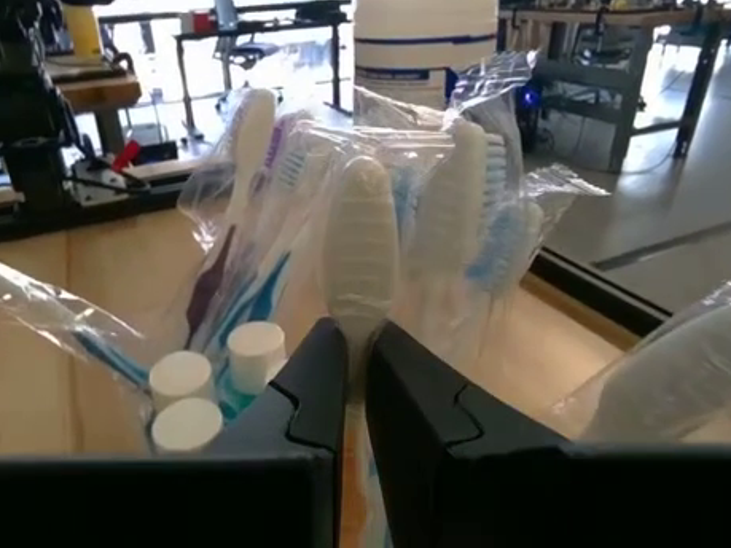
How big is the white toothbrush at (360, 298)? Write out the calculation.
Physical size ≈ 4.6 cm
Endpoints: (360, 158), (360, 399)
Size in pixels = 399 - 158 = 241 px
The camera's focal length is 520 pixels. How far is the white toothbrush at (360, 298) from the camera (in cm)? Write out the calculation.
Depth = focal length * physical size / size in pixels = 520 * 4.6 / 241 = 9.9 cm
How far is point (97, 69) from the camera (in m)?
1.525
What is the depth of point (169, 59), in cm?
409.8
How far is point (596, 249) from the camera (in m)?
2.159
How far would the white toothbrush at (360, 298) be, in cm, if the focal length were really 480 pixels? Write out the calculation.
Depth = focal length * physical size / size in pixels = 480 * 4.6 / 241 = 9.2 cm
